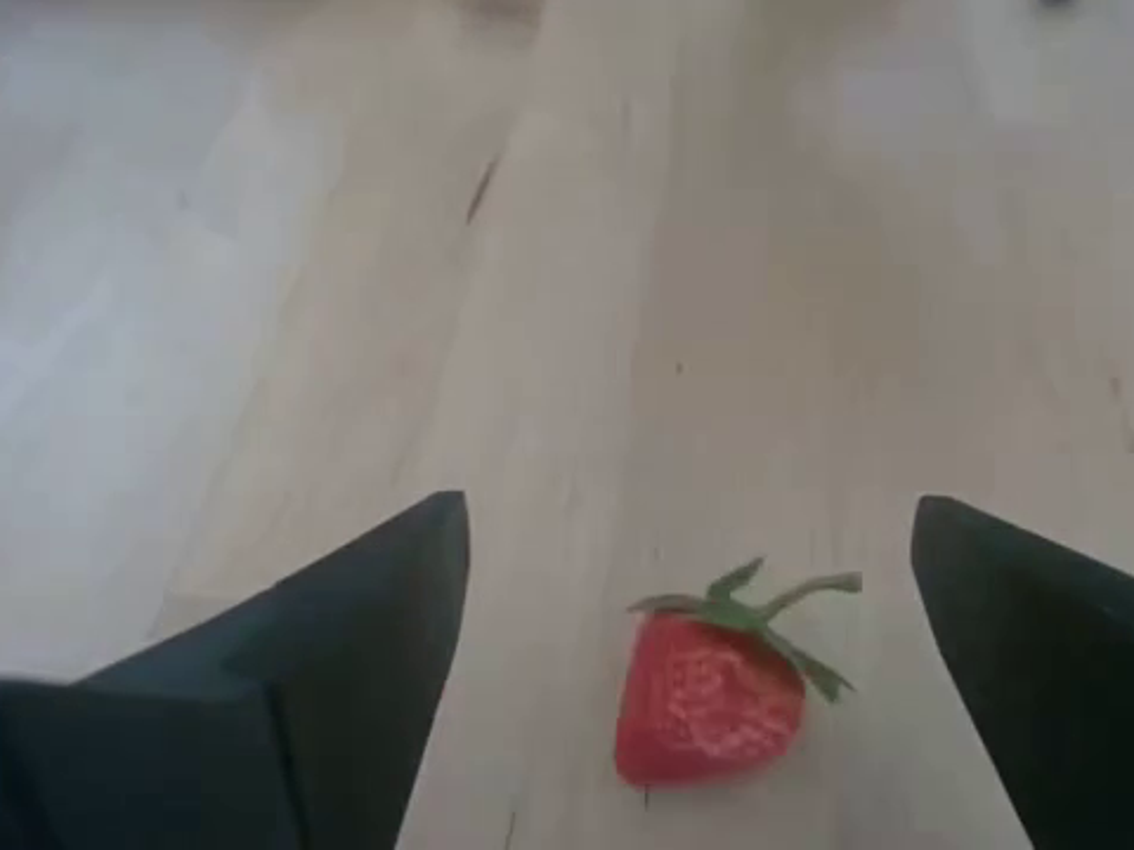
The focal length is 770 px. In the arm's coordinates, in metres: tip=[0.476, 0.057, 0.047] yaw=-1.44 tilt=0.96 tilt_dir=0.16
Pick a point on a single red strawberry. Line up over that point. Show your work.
Single red strawberry: pixel (705, 692)
Where the gripper would land: (683, 624)
Offset right in the image ≈ 0.004 m
Offset up in the image ≈ -0.012 m
Image right, in the arm's axes = (cos(yaw), sin(yaw)) = (cos(-1.44), sin(-1.44)) = (0.130, -0.991)
Image up, in the arm's axes = (-sin(yaw), cos(yaw)) = (0.991, 0.130)
Move = offset right × image right + offset up × image up = 0.004 × (0.130, -0.991) + (-0.012) × (0.991, 0.130) = (-0.011, -0.006) m
Goal = tip + move = (0.476, 0.057) + (-0.011, -0.006) = (0.465, 0.051) m
Length of the move = √((-0.011)² + (-0.006)²) = 0.013 m
Lined up before moving (within 0.02 m)? 0.013 < 0.02, so yes
